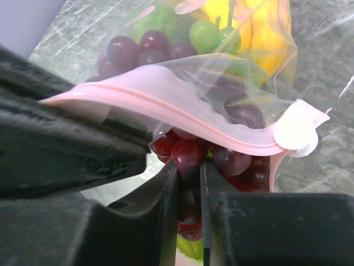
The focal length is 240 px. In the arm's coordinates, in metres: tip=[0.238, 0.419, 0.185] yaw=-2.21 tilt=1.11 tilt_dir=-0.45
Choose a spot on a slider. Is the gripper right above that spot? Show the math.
Slider: at (295, 130)
Where the gripper would land: (245, 171)
Gap right in the image ~ 0.061 m
Gap up in the image ~ 0.010 m
Image right, in the arm's axes = (cos(yaw), sin(yaw)) = (cos(-2.21), sin(-2.21)) = (-0.597, -0.803)
Image up, in the arm's axes = (-sin(yaw), cos(yaw)) = (0.803, -0.597)
Move = gap right * image right + gap up * image up = 0.061 * (-0.597, -0.803) + 0.010 * (0.803, -0.597) = (-0.028, -0.055) m
Goal = tip + move = (0.238, 0.419) + (-0.028, -0.055) = (0.210, 0.364) m
Length of the move = sqrt((-0.028)**2 + (-0.055)**2) = 0.062 m
Lined up (within 0.02 m)? 0.062 >= 0.02, so no
